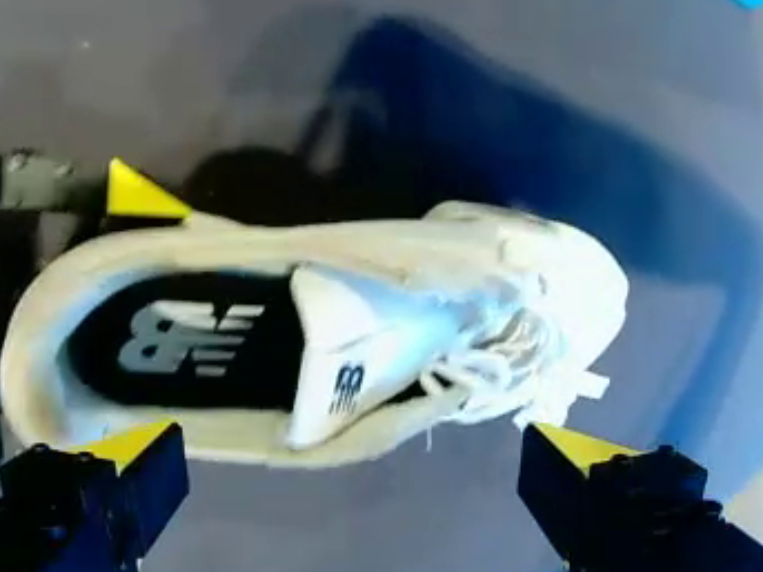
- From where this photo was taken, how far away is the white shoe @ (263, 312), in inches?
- 7.4 in or so.
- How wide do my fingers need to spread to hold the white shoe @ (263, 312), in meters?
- It's about 0.074 m across.
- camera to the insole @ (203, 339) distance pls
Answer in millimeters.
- Looks like 181 mm.
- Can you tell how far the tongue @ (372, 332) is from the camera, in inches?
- 5.2 in, roughly.
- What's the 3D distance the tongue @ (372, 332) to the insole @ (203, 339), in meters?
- Straight line: 0.083 m.
